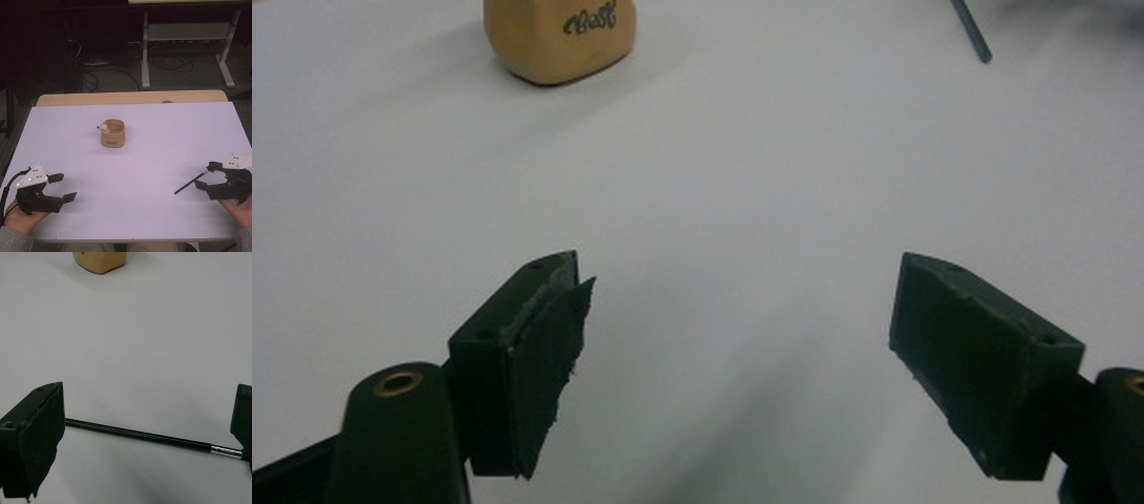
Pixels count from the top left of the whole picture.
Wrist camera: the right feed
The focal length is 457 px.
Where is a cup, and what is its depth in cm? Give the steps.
Pixel: (559, 37)
Opposite edges: (490, 42), (634, 42)
Span in the image = 634 - 490 = 144 px
True span: about 7.8 cm
Distance from the camera = focal length * true span / span in the image = 457 * 7.8 / 144 = 24.8 cm
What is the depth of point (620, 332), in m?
0.165
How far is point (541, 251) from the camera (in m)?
0.185
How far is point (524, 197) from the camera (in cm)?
20.1
